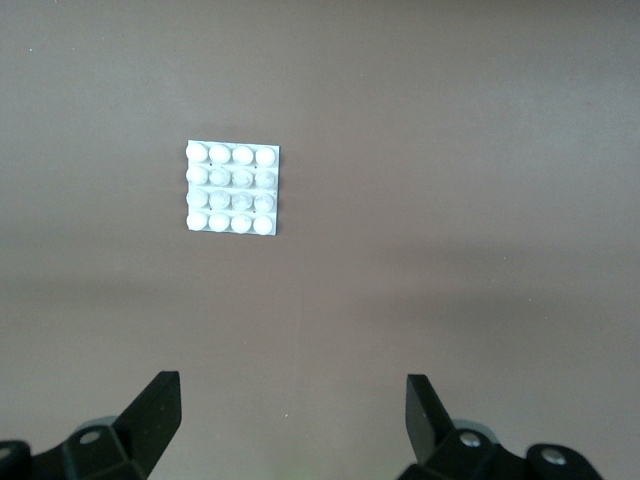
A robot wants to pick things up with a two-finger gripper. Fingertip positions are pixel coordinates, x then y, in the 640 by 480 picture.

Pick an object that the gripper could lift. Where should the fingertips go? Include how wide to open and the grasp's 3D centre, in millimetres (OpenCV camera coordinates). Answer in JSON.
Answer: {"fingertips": [[254, 187], [274, 216]], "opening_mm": 50, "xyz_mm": [-83, -56, 557]}

